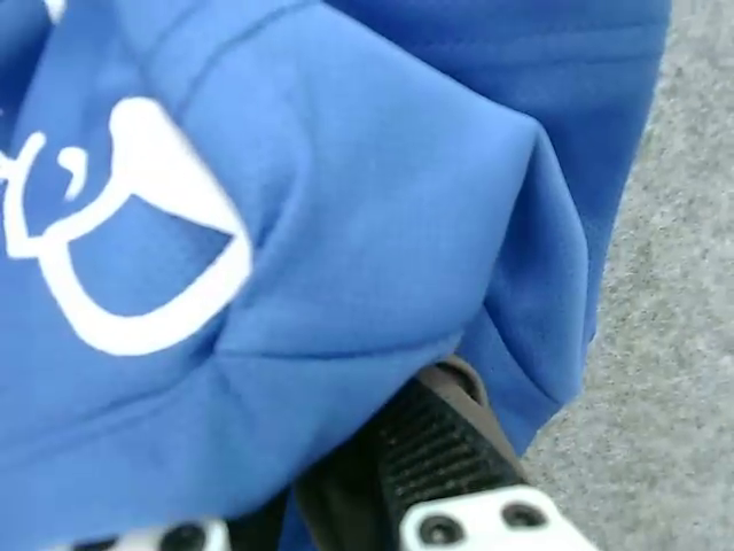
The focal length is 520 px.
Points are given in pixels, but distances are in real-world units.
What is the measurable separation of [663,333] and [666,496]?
5.3 cm

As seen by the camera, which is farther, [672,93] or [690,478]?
[690,478]

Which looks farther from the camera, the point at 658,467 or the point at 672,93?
the point at 658,467

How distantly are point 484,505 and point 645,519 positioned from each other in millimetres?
117

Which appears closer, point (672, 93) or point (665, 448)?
point (672, 93)

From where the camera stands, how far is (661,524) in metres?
0.159

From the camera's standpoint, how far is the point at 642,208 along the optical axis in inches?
5.38

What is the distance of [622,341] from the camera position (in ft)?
0.476

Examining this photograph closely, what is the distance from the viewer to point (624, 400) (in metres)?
0.149

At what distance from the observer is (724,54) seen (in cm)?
12.9

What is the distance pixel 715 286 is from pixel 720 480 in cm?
6.2

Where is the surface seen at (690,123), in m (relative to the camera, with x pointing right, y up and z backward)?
(0.085, 0.037, -0.132)

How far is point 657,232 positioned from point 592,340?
33 millimetres

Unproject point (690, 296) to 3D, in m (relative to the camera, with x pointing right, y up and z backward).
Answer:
(0.092, -0.007, -0.143)

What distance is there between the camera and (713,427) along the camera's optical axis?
15.3 cm

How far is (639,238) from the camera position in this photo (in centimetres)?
13.9

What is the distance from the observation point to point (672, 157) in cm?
13.4

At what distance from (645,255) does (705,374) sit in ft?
0.136

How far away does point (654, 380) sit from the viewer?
14.8 centimetres

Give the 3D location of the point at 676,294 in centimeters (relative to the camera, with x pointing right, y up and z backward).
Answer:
(8.7, -0.6, -14.3)
